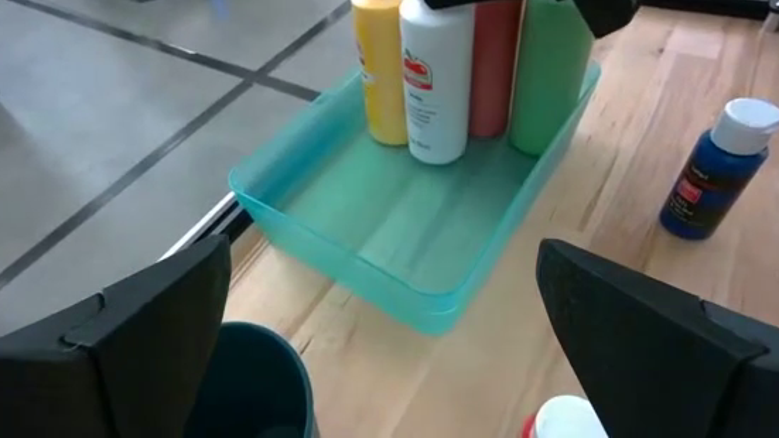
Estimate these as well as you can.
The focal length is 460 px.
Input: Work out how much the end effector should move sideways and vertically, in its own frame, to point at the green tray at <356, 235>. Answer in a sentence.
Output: You'd move 0.1 inches to the left and 4.1 inches down.
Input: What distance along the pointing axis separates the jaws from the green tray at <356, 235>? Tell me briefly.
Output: 9.1 inches more.
